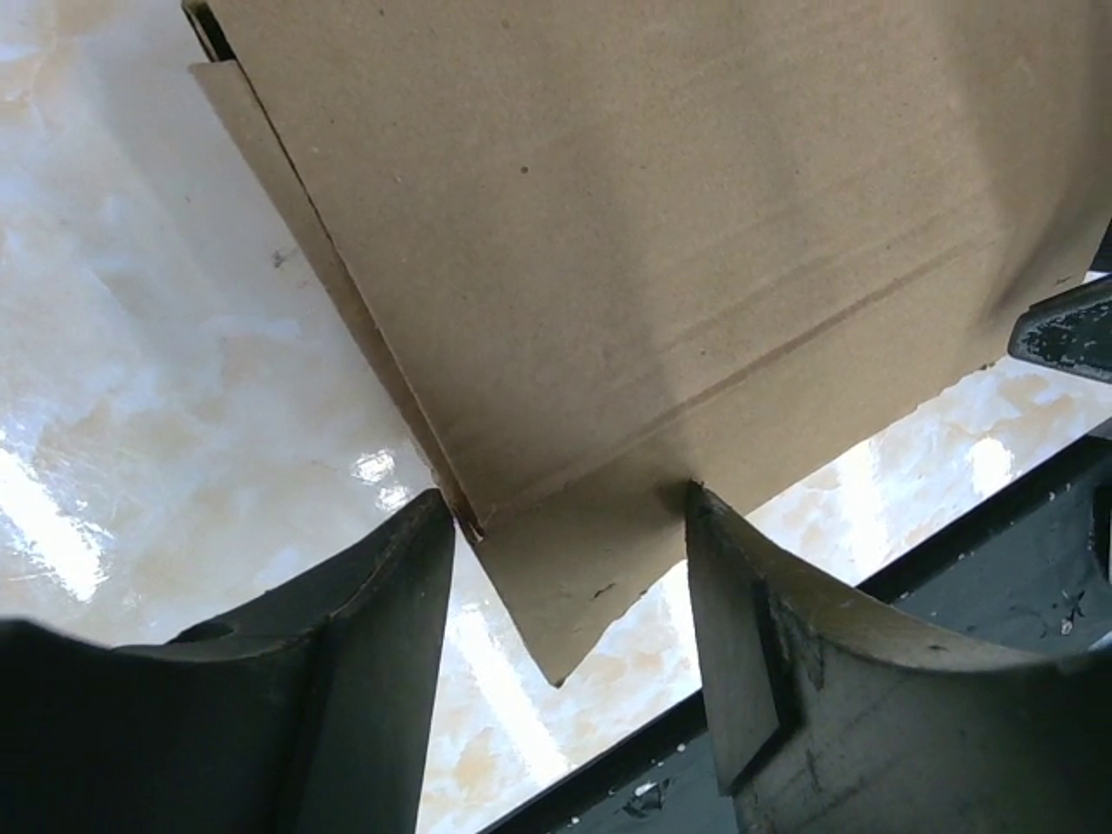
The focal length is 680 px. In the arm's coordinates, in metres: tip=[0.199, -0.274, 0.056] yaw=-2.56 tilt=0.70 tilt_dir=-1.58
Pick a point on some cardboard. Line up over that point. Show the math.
Cardboard: pixel (657, 244)
Going straight down, the gripper lands at: (569, 505)
Error right in the picture ≈ 0.013 m
Error up in the picture ≈ 0.056 m
Picture right, in the arm's axes = (cos(yaw), sin(yaw)) = (cos(-2.56), sin(-2.56)) = (-0.836, -0.549)
Picture up, in the arm's axes = (-sin(yaw), cos(yaw)) = (0.549, -0.836)
Move = error right × picture right + error up × picture up = 0.013 × (-0.836, -0.549) + 0.056 × (0.549, -0.836) = (0.020, -0.054) m
Target = tip + move = (0.199, -0.274) + (0.020, -0.054) = (0.219, -0.328) m
Length of the move = √(0.020² + (-0.054)²) = 0.058 m
Lined up to begin with (within 0.02 m)? 0.058 ≥ 0.02, so no
